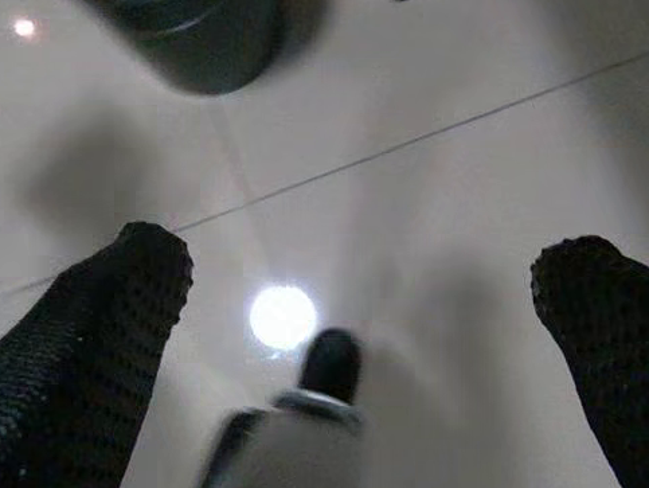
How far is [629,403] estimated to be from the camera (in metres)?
0.076

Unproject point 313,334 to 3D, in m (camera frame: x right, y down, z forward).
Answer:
(-0.012, 0.106, 0.645)

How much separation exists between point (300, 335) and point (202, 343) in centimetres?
12.2

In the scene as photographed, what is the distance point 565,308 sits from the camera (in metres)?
0.090

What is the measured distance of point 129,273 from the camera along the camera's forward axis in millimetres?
78

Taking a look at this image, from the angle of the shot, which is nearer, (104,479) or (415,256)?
(104,479)

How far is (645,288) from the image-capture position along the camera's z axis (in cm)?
7.4

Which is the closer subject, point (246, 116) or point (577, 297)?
point (577, 297)

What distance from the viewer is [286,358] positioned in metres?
0.647

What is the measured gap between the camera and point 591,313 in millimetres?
83

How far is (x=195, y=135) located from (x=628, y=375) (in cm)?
65.9

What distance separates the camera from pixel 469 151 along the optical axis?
2.136 feet

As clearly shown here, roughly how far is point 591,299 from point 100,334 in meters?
0.069

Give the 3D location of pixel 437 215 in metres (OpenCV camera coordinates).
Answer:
(0.135, -0.033, 0.647)

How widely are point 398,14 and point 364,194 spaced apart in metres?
0.241

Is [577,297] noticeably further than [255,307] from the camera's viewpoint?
No

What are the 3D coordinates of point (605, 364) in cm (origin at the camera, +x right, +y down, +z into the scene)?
(4.2, 1.8, 8.1)

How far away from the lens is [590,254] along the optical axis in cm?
8.5

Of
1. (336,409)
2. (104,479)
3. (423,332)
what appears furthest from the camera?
(423,332)

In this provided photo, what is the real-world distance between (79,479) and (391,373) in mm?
592

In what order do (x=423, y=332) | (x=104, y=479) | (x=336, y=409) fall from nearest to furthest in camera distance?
(x=104, y=479) → (x=336, y=409) → (x=423, y=332)

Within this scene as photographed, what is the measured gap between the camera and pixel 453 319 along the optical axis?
0.631 m

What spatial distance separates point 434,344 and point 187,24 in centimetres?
43.4
